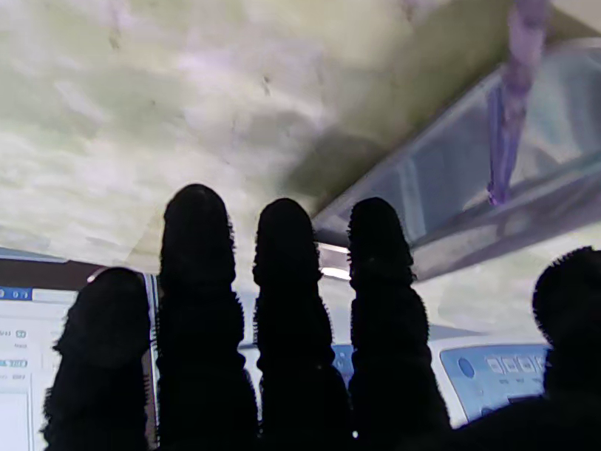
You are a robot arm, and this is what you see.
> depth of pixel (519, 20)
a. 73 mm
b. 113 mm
b.
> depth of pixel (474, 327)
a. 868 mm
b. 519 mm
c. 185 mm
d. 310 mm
b.
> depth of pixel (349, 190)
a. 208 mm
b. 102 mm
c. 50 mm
a.
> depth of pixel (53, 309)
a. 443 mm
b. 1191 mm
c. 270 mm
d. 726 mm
a.
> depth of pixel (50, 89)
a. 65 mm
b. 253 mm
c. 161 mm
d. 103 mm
c.
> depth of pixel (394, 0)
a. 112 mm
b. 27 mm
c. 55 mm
a.
